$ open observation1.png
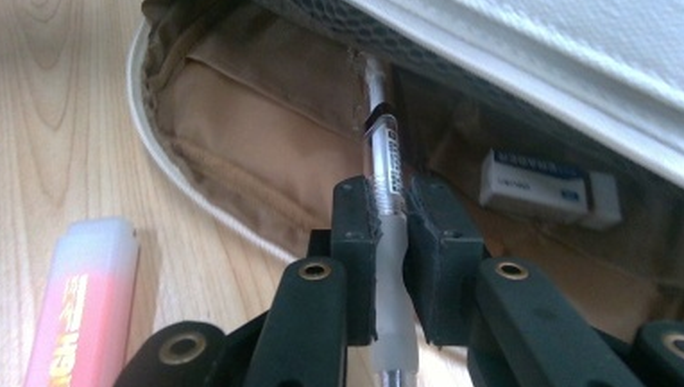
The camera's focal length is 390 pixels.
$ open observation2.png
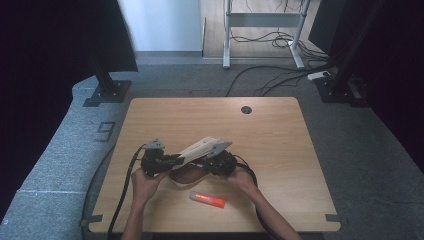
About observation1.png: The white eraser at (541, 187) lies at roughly 4.9 inches from the camera.
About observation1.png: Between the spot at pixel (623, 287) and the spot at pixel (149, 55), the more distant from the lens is the spot at pixel (149, 55).
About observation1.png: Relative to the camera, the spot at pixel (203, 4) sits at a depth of 6.7 inches.
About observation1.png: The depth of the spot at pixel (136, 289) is 5.4 inches.
